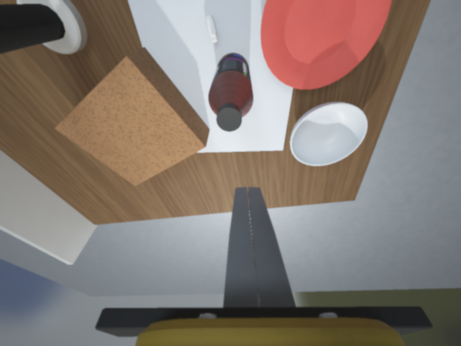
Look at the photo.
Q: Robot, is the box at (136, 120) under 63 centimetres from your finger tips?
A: yes
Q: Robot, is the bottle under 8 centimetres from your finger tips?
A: no
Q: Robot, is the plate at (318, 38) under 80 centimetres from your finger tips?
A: yes
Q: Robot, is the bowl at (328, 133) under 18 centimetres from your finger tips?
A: no
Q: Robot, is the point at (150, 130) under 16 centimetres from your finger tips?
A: no
